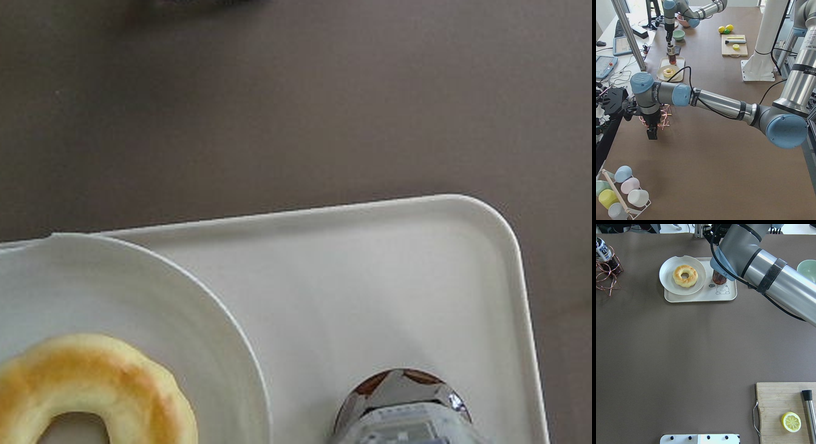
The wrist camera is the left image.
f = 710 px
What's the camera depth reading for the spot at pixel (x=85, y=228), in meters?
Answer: 0.380
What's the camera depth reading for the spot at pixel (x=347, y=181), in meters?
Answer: 0.371
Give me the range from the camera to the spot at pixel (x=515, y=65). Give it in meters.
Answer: 0.372
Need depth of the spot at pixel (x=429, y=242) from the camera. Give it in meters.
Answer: 0.359
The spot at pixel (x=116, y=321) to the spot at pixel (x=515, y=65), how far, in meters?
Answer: 0.244
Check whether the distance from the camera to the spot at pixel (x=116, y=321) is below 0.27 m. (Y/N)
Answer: N
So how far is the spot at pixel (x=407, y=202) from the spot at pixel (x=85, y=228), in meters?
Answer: 0.165
